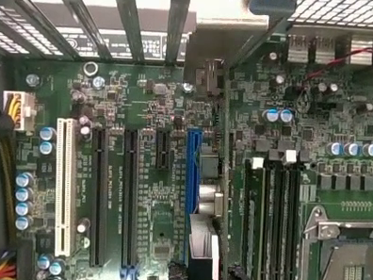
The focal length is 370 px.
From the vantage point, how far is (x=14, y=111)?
0.213 meters

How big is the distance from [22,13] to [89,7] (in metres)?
0.030

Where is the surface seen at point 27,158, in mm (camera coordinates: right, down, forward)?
(-103, 12, 239)

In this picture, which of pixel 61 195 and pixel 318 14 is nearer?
pixel 318 14

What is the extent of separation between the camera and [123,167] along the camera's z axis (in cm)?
24.4

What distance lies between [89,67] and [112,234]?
0.110 meters

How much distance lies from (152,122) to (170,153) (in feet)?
0.078

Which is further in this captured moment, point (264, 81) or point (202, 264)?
point (264, 81)

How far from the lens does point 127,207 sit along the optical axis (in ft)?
0.790

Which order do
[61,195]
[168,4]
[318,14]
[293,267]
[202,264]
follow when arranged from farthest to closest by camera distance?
[293,267] → [61,195] → [318,14] → [168,4] → [202,264]

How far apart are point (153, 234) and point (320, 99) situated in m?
0.145

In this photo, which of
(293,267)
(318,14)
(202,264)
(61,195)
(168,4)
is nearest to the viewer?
(202,264)

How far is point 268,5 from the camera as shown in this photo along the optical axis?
0.141m

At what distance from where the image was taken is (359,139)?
257 millimetres

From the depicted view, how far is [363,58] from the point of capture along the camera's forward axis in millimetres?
228

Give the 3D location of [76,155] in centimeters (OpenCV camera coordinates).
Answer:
(-7.1, 1.0, 23.9)

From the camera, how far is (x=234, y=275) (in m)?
0.138

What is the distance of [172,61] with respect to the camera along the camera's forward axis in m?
0.239

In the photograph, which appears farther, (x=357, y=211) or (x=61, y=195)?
(x=357, y=211)

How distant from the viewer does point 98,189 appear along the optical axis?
0.784 ft

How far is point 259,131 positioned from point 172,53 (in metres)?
0.078

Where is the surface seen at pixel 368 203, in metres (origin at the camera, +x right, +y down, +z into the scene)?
(0.127, 0.044, 0.256)

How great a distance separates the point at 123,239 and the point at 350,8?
0.617 feet
